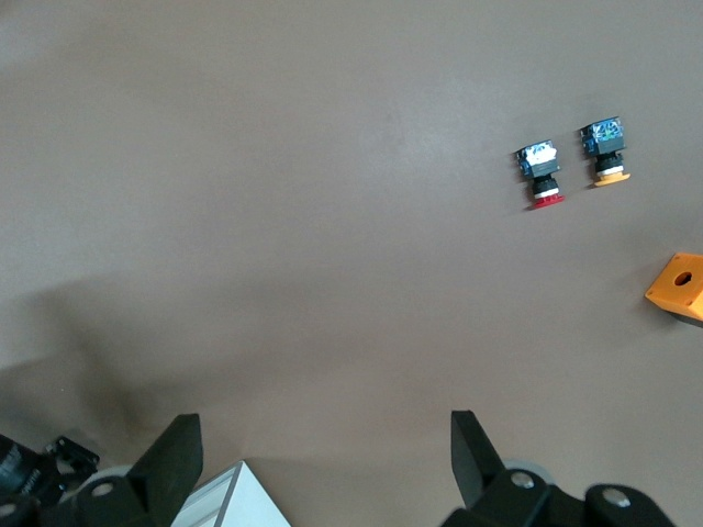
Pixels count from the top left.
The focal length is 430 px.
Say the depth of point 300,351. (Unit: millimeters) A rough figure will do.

The depth is 557 millimeters.

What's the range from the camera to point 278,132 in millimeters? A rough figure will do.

About 521 millimeters from the camera.

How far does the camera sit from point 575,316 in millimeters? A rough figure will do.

Depth: 567 millimeters.

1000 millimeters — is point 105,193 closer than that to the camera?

Yep

